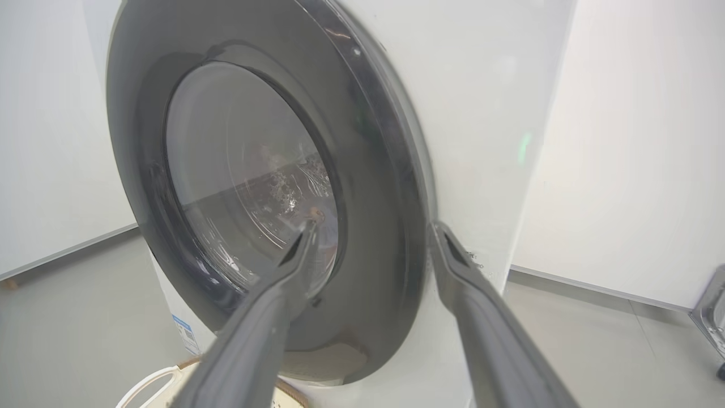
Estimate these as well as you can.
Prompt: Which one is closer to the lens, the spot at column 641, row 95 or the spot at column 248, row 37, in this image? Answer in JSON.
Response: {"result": "spot at column 248, row 37"}

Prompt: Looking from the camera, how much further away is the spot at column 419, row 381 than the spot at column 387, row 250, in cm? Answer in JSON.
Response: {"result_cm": 9.2}

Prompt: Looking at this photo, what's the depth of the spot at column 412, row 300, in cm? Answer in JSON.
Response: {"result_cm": 23.1}

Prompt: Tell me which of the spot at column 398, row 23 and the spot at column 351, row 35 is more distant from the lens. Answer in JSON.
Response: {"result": "spot at column 398, row 23"}

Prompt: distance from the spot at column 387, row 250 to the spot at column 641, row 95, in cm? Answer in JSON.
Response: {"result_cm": 76.3}

